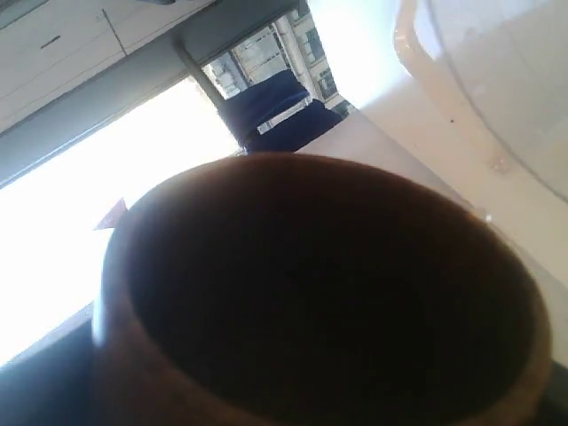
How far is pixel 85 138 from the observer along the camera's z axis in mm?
2288

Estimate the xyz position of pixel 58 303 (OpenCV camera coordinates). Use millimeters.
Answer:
(-1247, 608, 2447)

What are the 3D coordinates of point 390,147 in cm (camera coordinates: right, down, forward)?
(15.4, -6.6, 63.0)

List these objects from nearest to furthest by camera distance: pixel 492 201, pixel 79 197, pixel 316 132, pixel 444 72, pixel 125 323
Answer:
pixel 125 323 < pixel 444 72 < pixel 492 201 < pixel 316 132 < pixel 79 197

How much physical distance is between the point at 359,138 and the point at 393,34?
25.2cm

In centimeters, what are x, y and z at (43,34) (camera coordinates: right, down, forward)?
(-116.2, -77.2, 213.8)

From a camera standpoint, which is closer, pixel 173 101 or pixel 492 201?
pixel 492 201

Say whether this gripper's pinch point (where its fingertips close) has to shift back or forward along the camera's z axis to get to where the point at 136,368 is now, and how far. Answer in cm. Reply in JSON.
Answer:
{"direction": "back", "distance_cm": 6.0}

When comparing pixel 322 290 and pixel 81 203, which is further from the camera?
pixel 81 203

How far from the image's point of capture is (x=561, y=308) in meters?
0.437

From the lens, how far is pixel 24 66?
215.7cm

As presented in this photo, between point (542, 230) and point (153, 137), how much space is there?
7.154 feet

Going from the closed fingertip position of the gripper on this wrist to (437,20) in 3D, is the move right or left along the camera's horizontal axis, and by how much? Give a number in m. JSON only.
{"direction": "right", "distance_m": 0.128}

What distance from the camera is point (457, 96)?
0.410 metres

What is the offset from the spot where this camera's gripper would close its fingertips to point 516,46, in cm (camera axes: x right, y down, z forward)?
(16.2, -13.5, 19.1)

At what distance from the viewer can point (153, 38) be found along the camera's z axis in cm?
219.7

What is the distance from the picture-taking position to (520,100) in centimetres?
34.1

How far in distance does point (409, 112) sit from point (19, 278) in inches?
102.45

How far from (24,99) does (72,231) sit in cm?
73.3

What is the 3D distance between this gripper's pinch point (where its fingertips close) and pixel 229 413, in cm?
6.2

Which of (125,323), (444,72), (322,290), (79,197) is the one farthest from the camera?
(79,197)

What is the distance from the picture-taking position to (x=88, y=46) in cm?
217.4

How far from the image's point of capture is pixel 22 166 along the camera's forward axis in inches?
89.45

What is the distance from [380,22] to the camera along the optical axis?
0.465 meters

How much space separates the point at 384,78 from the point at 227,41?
178.2 centimetres

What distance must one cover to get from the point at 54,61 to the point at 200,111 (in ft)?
2.399
